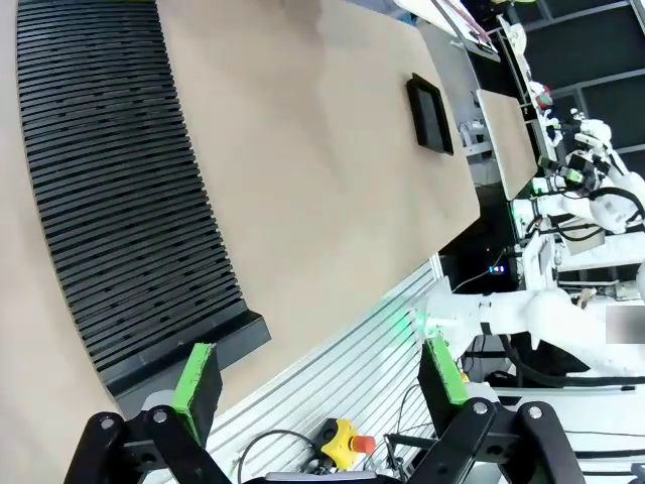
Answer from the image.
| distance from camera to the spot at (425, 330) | 96 cm. |
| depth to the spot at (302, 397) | 65 cm. |
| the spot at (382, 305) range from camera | 86 cm. |
